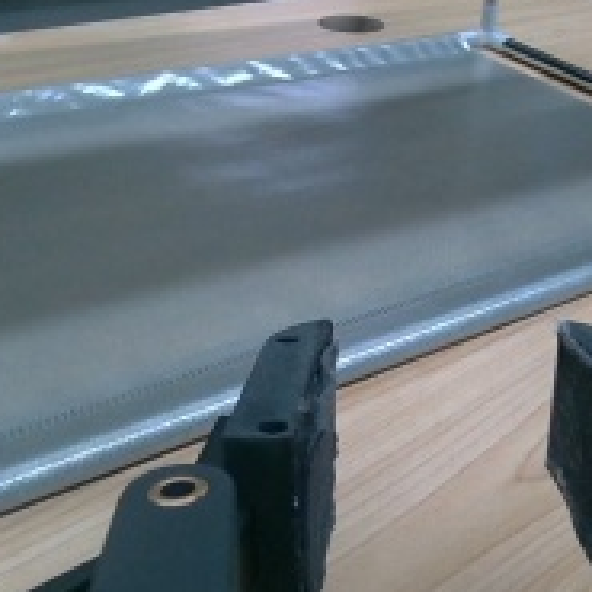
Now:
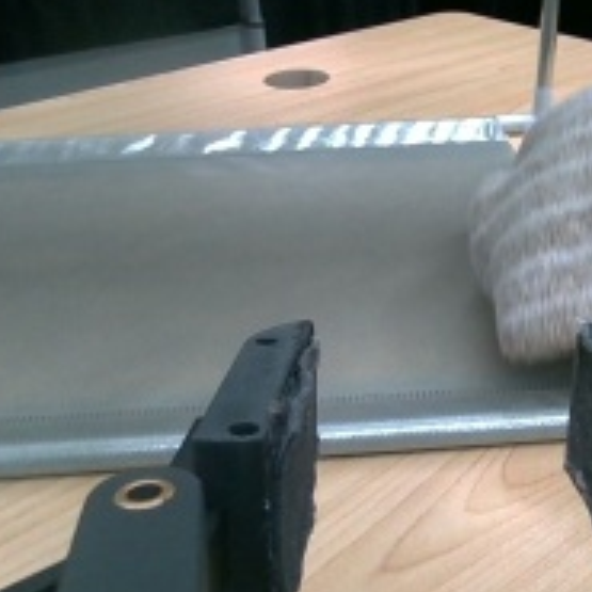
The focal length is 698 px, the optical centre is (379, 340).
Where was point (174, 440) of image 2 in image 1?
hidden
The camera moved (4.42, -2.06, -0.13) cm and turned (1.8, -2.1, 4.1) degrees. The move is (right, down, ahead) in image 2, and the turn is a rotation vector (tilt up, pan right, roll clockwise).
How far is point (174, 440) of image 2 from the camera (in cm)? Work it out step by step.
Same point in image 1: hidden, so can't triangulate
Estimated depth ≈ 22.0 cm
